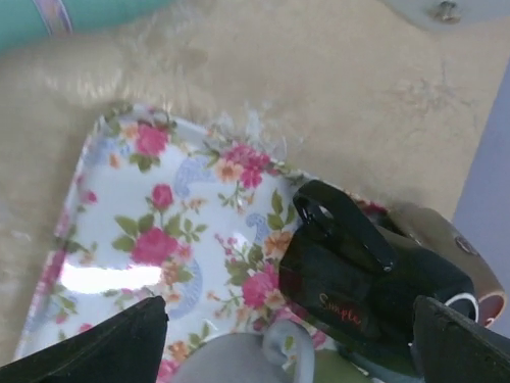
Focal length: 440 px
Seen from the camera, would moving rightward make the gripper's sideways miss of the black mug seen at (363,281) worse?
no
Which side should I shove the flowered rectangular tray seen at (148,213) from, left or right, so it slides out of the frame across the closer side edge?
right
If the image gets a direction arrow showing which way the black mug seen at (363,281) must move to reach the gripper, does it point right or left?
left
